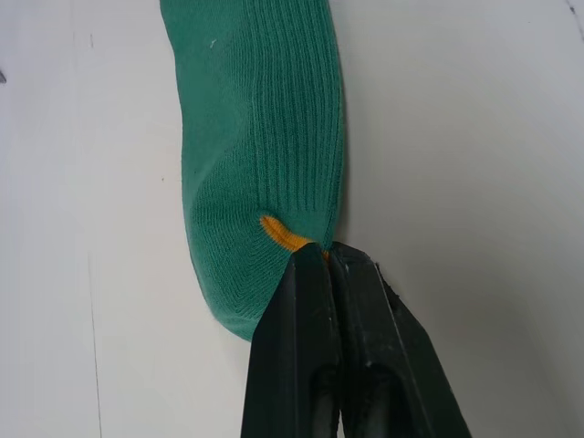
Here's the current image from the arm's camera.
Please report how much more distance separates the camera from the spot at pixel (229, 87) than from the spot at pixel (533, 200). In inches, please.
1.2 in
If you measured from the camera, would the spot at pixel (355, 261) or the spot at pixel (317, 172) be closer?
The spot at pixel (355, 261)
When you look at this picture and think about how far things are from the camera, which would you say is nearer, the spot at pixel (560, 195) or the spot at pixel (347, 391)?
The spot at pixel (347, 391)
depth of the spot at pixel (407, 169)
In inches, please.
4.1 in
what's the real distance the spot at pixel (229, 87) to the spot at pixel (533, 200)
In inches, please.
3.7 in
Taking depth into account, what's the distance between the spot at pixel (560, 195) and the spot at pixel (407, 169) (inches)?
1.5 in
